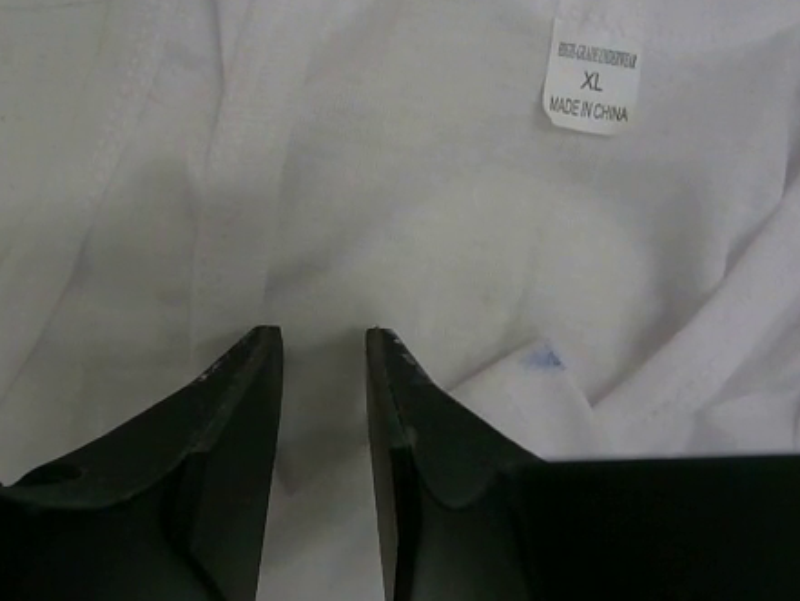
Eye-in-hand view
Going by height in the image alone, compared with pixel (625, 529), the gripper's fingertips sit higher.
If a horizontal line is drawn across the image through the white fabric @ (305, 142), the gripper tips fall below it.
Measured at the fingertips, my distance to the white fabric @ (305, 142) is 1.7 inches.
